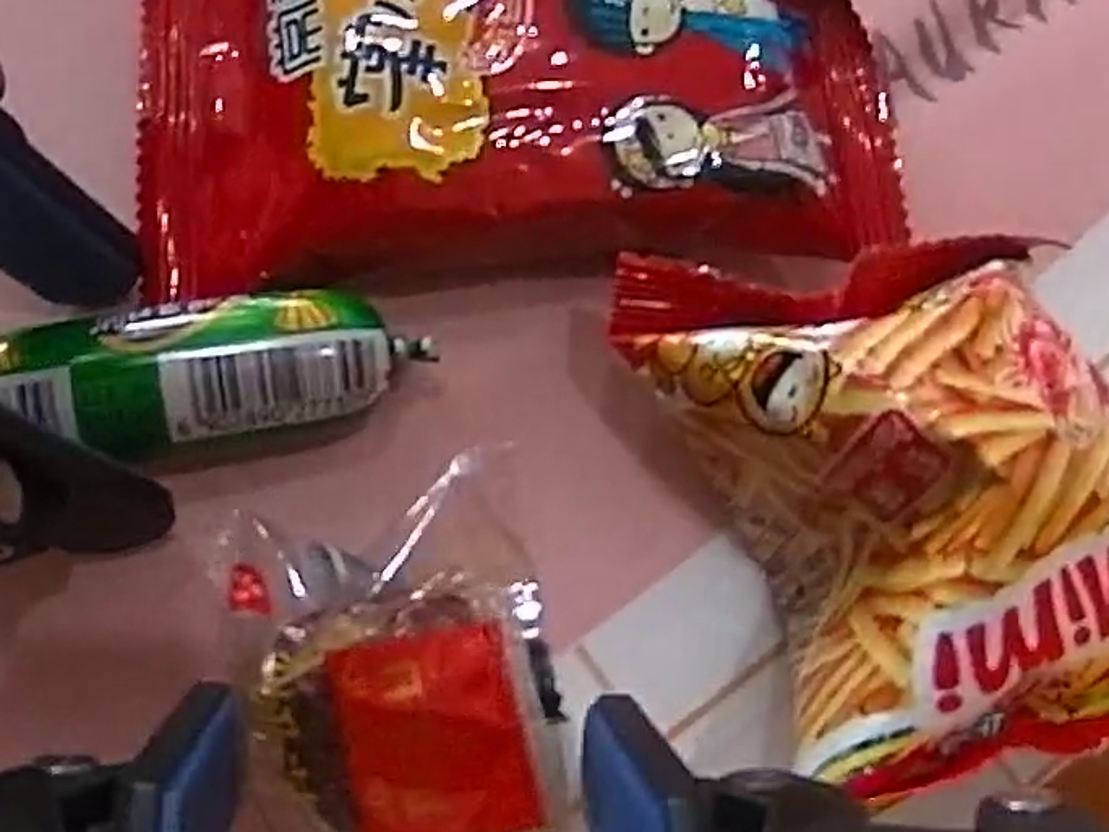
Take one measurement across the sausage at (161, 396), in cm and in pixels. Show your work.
True size: about 2.2 cm
Endpoints: (150, 311), (170, 457)
Size in the image = sqrt((170 - 150)^2 + (457 - 311)^2) = 147 px
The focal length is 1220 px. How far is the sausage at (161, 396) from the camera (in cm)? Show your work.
Depth = focal length * true size / size in the image = 1220 * 2.2 / 147 = 18.3 cm
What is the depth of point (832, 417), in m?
0.159
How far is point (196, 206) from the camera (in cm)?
19.3
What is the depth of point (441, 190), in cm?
18.3
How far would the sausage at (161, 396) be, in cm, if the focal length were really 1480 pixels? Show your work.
Depth = focal length * true size / size in the image = 1480 * 2.2 / 147 = 22.1 cm
